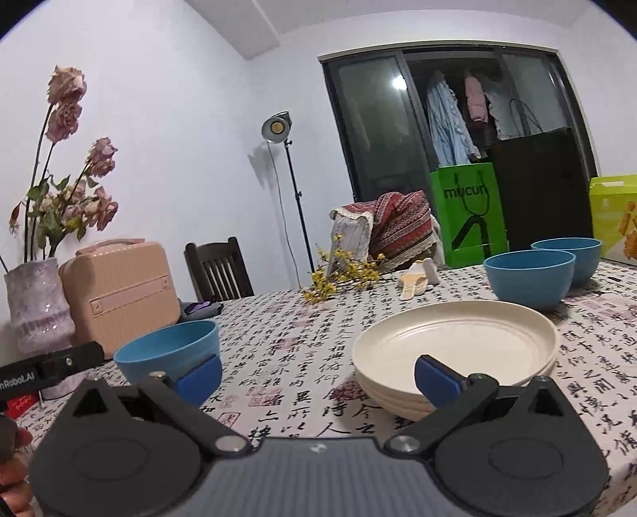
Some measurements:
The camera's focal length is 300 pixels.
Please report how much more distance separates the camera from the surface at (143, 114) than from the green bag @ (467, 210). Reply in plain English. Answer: Just about 18.4 cm.
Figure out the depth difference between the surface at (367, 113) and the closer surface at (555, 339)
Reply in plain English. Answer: Depth difference is 190.7 cm.
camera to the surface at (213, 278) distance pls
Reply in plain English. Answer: I'd say 122.7 cm.
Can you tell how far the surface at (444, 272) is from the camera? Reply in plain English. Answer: Approximately 74.2 cm.
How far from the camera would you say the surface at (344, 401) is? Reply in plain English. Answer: Depth: 27.6 cm.
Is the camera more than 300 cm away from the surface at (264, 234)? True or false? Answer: false
